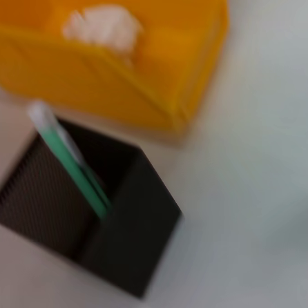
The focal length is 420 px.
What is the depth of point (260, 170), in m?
0.349
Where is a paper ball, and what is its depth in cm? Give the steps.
Pixel: (103, 29)
Edges: (71, 14), (138, 35)
Size in pixels = sqrt((138 - 71)**2 + (35 - 14)**2) = 70 px
True size ~ 6.2 cm
Depth = focal length * true size / size in pixels = 420 * 6.2 / 70 = 37.2 cm
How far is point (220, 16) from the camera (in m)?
0.371
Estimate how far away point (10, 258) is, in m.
0.345
